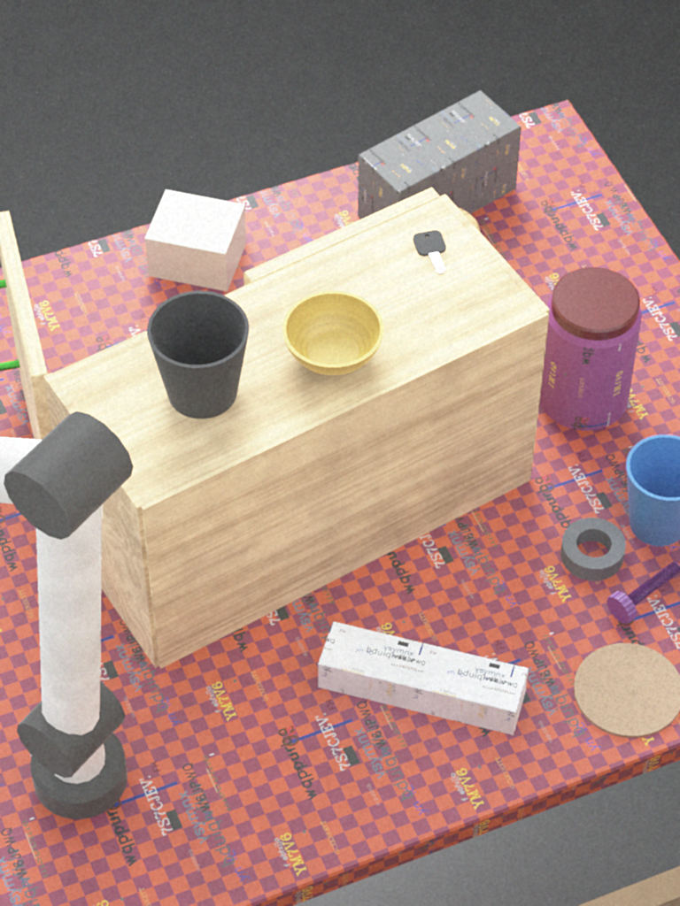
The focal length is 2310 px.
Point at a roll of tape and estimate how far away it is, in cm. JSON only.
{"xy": [589, 564], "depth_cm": 208.1}
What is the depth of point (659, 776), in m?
3.02
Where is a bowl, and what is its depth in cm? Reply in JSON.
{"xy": [333, 332], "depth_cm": 196.1}
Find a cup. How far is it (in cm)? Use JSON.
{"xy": [197, 342], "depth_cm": 192.1}
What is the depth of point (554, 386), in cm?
216.4
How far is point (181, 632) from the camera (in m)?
2.01
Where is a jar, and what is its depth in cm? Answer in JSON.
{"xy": [590, 348], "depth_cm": 209.9}
